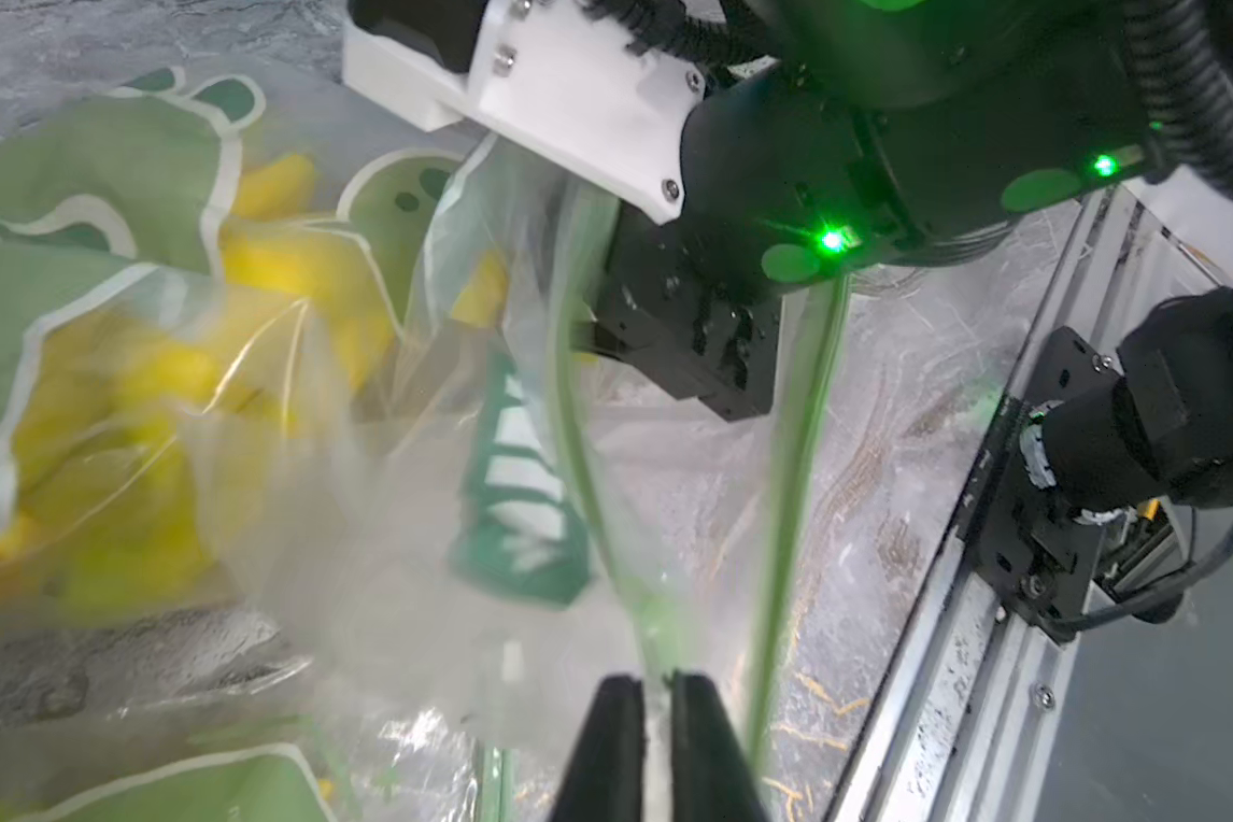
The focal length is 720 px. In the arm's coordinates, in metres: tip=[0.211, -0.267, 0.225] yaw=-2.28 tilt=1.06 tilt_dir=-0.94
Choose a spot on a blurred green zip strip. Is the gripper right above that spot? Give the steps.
Blurred green zip strip: at (783, 538)
Going straight down, the gripper lands at: (439, 756)
Offset right in the image ≈ 0.151 m
Offset up in the image ≈ 0.089 m
Image right, in the arm's axes = (cos(yaw), sin(yaw)) = (cos(-2.28), sin(-2.28)) = (-0.651, -0.759)
Image up, in the arm's axes = (-sin(yaw), cos(yaw)) = (0.759, -0.651)
Move = offset right * image right + offset up * image up = 0.151 * (-0.651, -0.759) + 0.089 * (0.759, -0.651) = (-0.031, -0.173) m
Goal = tip + move = (0.211, -0.267) + (-0.031, -0.173) = (0.180, -0.440) m
Distance to move = sqrt((-0.031)^2 + (-0.173)^2) = 0.176 m
Lined up (within 0.02 m)? 0.176 >= 0.02, so no
